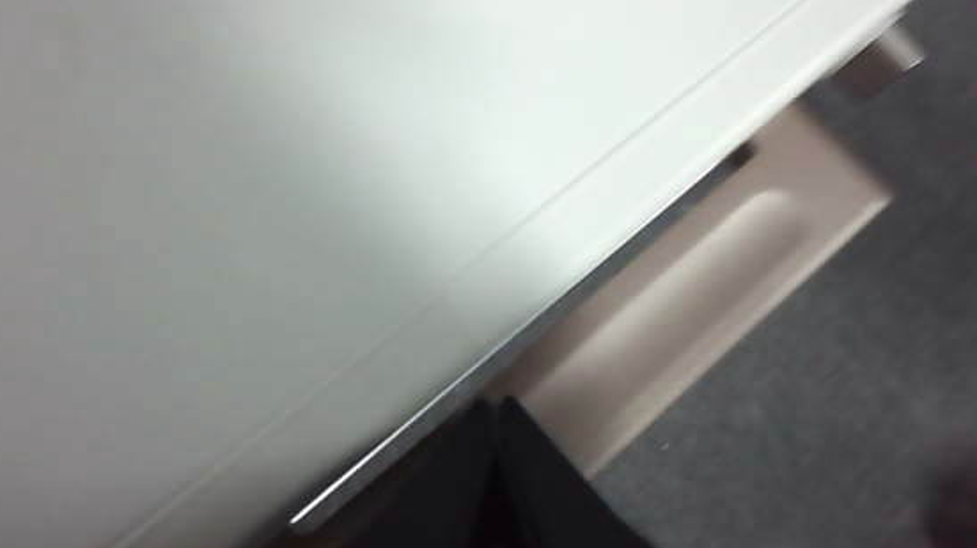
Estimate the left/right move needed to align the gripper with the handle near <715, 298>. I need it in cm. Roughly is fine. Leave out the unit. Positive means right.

+4

